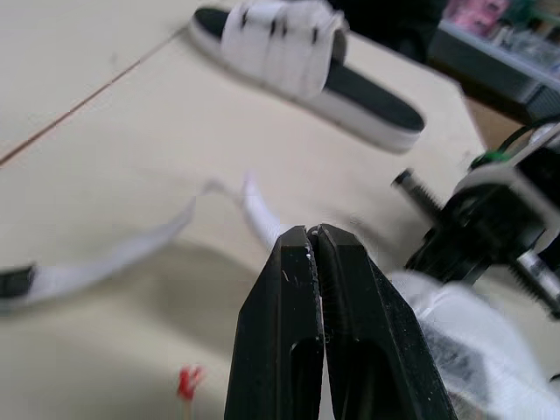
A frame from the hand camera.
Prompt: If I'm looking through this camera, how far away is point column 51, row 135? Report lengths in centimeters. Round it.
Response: About 22 cm

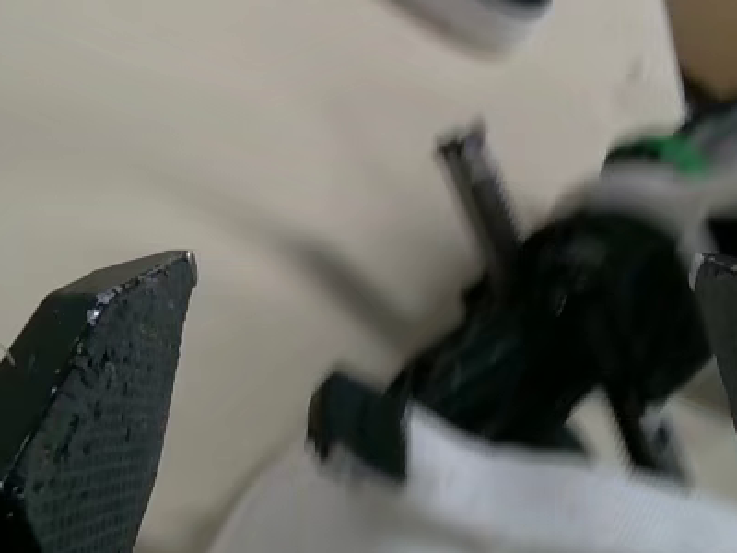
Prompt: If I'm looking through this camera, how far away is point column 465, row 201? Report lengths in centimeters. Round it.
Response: About 20 cm

